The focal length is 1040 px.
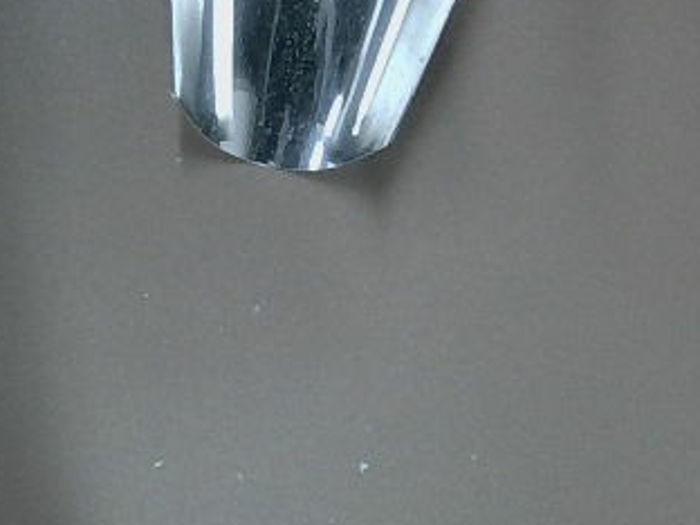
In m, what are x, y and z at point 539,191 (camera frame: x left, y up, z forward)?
(-0.061, 0.023, 0.347)

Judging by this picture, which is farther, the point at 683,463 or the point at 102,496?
the point at 683,463

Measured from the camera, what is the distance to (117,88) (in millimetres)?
328

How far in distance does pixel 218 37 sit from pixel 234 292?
0.263ft

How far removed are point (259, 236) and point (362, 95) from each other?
5.5 cm

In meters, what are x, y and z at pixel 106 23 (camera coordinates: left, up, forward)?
(0.077, 0.076, 0.327)

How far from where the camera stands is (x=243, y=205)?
0.33 metres

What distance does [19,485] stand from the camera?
32.7cm

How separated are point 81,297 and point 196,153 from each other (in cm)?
5.9

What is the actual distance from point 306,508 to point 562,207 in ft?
0.42

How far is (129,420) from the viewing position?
0.33m

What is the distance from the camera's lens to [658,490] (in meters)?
0.36

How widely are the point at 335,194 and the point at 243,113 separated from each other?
0.133 feet

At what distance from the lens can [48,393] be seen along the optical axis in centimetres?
32.8

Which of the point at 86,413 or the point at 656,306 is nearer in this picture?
the point at 86,413

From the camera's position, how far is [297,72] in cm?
32.0

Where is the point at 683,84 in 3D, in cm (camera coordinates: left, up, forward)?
(-10.7, 5.7, 35.2)

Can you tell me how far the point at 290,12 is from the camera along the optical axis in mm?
316

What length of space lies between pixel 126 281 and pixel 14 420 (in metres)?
0.06

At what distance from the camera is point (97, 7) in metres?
0.33

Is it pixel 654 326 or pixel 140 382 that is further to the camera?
pixel 654 326
